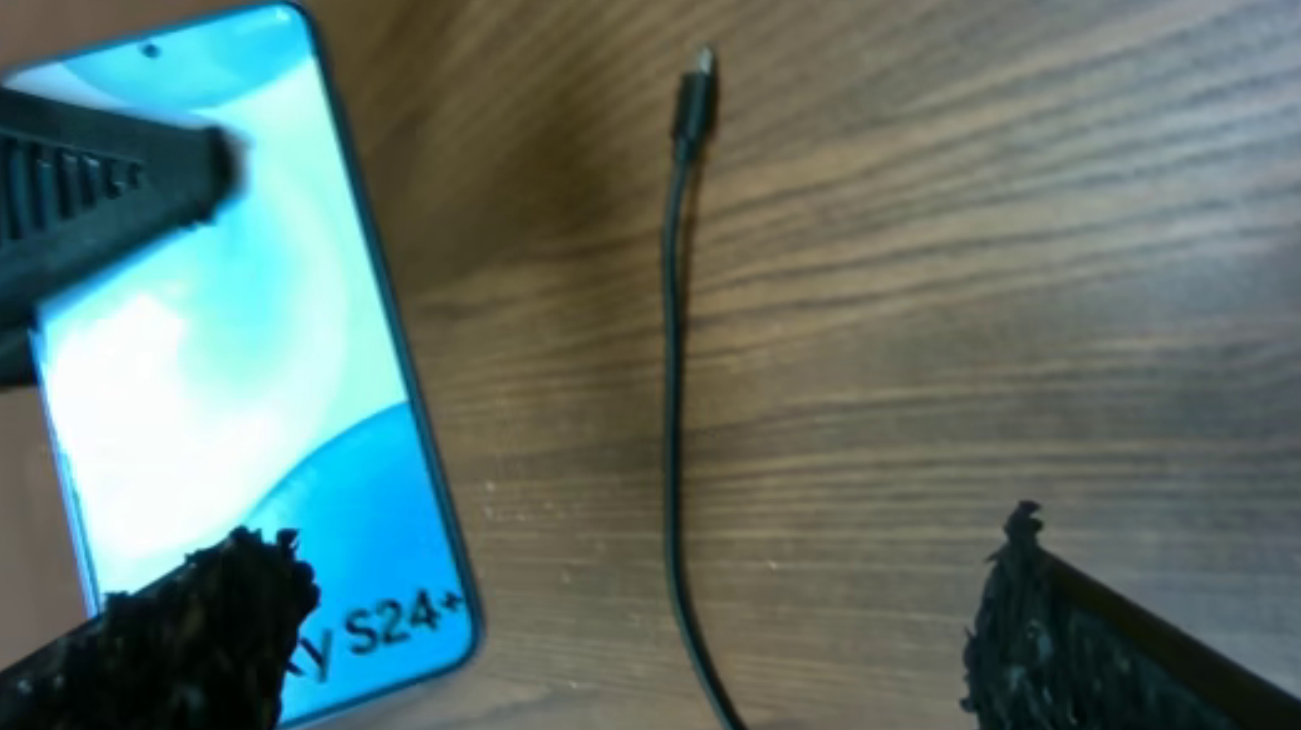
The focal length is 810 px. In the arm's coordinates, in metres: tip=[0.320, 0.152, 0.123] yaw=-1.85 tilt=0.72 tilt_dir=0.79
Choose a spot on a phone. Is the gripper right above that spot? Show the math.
Phone: at (238, 417)
Going straight down, the gripper lands at: (980, 383)
Offset right in the picture ≈ -0.119 m
Offset up in the picture ≈ -0.003 m
Picture right, in the arm's axes = (cos(yaw), sin(yaw)) = (cos(-1.85), sin(-1.85)) = (-0.276, -0.961)
Picture up, in the arm's axes = (-sin(yaw), cos(yaw)) = (0.961, -0.276)
Move = offset right · picture right + offset up · picture up = -0.119 · (-0.276, -0.961) + (-0.003) · (0.961, -0.276) = (0.030, 0.115) m
Target = tip + move = (0.320, 0.152) + (0.030, 0.115) = (0.350, 0.267) m
Length of the move = √(0.030² + 0.115²) = 0.119 m
Lined up (within 0.02 m)? 0.119 ≥ 0.02, so no
